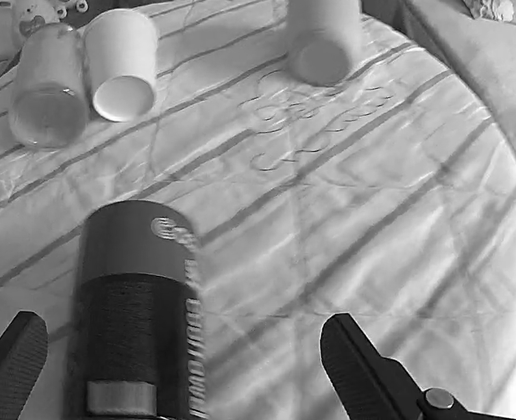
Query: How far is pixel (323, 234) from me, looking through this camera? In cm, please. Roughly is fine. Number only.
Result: 25
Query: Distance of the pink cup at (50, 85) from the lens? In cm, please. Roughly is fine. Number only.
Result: 27
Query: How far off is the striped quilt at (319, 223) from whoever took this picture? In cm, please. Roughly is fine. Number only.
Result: 26
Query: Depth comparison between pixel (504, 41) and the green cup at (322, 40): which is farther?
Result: pixel (504, 41)
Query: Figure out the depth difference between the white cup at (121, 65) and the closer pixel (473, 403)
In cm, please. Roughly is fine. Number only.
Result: 11
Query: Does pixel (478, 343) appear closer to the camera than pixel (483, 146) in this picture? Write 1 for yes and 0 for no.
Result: 1
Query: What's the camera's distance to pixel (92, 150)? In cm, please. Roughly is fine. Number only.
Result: 30
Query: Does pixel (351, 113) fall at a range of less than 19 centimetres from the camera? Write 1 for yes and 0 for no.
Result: 0
